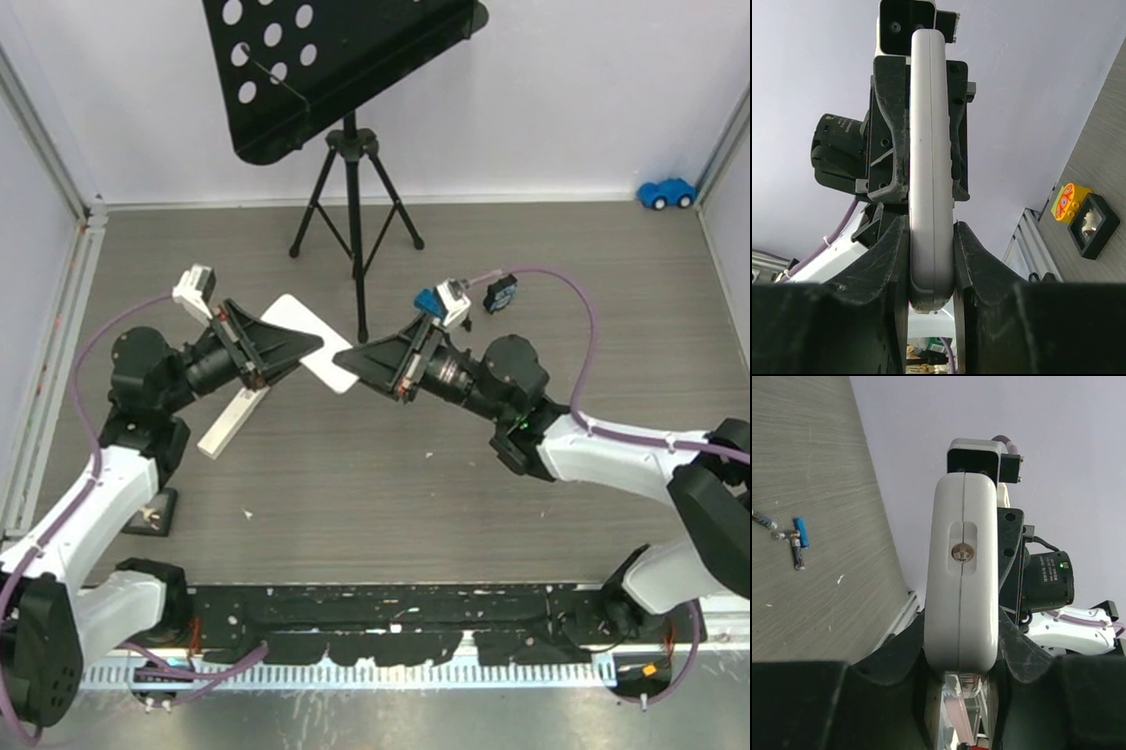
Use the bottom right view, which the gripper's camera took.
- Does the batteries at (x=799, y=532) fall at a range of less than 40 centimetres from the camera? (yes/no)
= no
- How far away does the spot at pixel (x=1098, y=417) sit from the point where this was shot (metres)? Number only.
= 0.718
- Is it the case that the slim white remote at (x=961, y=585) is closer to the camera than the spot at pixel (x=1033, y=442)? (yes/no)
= yes
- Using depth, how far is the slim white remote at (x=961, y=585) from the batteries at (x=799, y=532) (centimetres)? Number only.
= 44.8
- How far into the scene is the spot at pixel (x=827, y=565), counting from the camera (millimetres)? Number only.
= 549
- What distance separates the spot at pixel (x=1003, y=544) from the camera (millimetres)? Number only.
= 236
